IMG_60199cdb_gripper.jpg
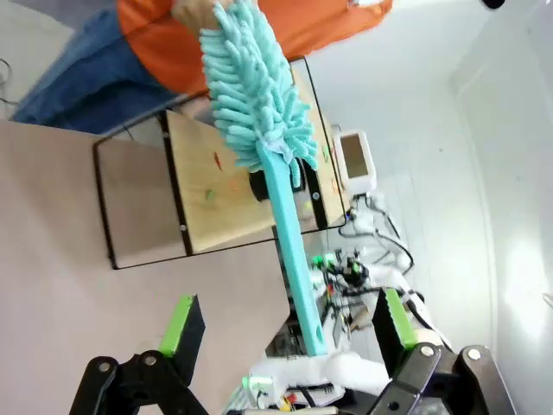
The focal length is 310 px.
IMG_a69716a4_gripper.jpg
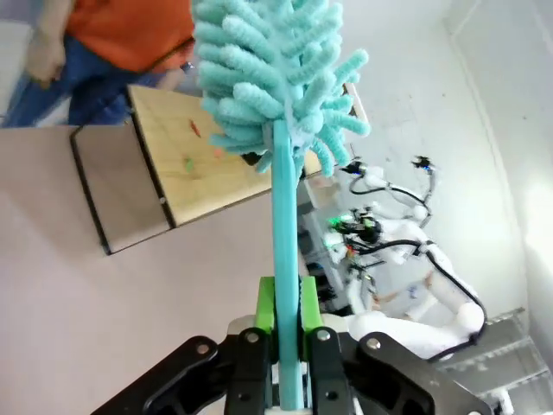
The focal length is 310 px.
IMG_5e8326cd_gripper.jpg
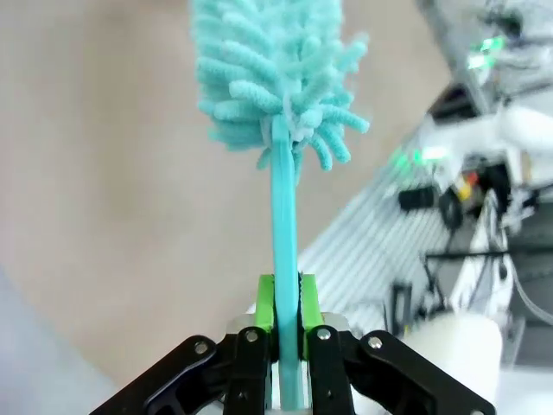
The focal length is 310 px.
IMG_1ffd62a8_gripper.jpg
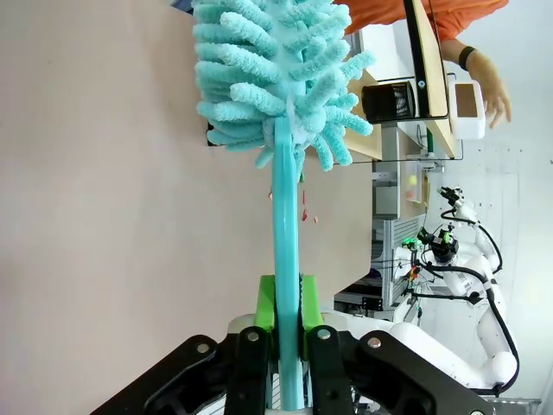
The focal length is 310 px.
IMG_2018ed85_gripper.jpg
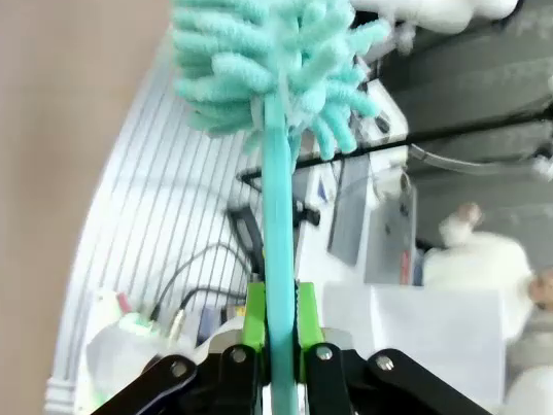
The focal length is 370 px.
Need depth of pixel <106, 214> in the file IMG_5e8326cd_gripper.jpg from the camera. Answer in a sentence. The camera is 29.9 cm from pixel <106, 214> in the file IMG_5e8326cd_gripper.jpg.
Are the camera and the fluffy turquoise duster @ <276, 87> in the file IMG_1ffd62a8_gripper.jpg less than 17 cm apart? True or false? True
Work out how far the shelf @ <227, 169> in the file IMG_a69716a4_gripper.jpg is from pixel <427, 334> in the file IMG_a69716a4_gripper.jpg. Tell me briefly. Roughly 78.4 cm.
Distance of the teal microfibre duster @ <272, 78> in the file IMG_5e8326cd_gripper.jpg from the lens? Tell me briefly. Looks like 12.2 cm.
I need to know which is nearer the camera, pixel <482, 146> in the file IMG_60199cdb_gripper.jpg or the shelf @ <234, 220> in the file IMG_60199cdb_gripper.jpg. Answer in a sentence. The nearer one is the shelf @ <234, 220> in the file IMG_60199cdb_gripper.jpg.
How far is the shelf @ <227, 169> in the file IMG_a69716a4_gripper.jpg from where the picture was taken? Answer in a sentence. I'd estimate 54.6 cm.
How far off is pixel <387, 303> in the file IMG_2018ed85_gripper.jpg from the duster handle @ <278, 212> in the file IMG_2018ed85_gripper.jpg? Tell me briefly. ~58.0 cm
